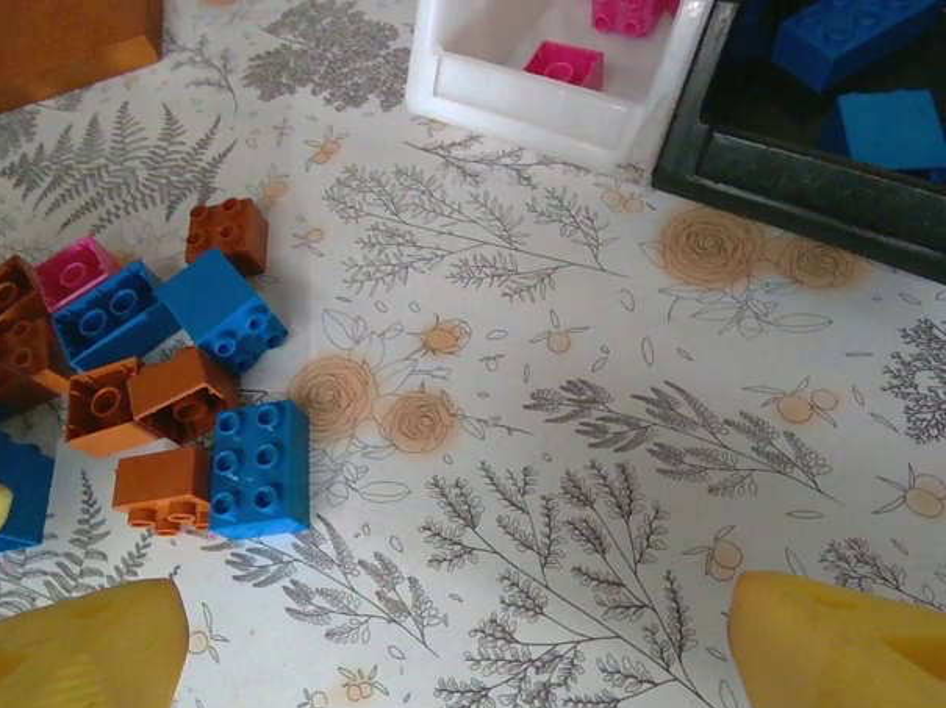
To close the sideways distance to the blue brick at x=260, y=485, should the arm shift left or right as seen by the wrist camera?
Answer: left
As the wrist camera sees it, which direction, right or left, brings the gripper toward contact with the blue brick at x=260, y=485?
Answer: left
